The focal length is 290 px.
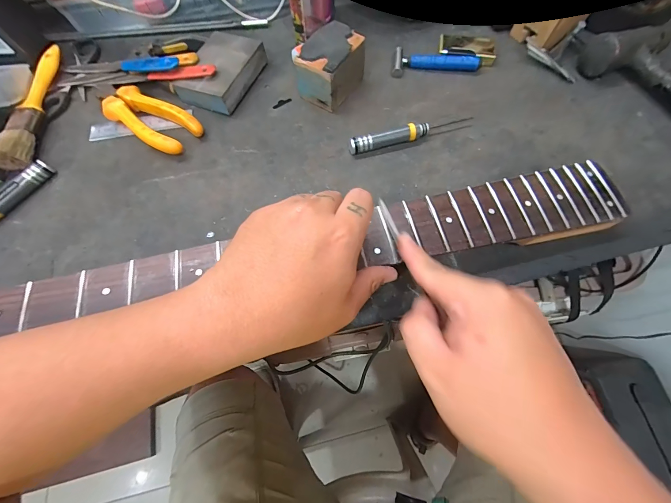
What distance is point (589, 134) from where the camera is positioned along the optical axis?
328 millimetres

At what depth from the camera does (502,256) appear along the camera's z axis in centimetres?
27.8

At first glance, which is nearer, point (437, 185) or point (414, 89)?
point (437, 185)

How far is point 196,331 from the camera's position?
0.17 metres

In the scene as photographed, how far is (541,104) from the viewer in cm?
34.5

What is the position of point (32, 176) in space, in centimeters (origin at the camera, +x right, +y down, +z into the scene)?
(-31.9, -7.9, 30.5)

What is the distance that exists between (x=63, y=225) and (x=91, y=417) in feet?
0.72

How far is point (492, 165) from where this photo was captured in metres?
0.32

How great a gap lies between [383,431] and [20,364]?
90.2 centimetres

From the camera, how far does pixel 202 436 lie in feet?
1.31

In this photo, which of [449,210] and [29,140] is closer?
[449,210]

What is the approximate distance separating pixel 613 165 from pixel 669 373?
697 mm

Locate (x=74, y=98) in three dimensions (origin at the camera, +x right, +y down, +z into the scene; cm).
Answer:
(-32.4, -19.0, 35.9)

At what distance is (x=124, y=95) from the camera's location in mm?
331

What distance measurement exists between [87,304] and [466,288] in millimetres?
281

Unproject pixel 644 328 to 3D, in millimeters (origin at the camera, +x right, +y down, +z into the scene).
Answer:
(757, 188, 714)

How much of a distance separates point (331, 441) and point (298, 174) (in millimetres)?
860

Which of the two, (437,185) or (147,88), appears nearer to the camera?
(437,185)

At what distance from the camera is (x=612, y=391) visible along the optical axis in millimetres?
673

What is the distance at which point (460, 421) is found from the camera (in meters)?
0.16

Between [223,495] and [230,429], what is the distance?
70 mm

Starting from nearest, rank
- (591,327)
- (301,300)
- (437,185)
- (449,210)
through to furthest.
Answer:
(301,300), (449,210), (437,185), (591,327)

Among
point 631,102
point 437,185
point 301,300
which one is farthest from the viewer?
point 631,102
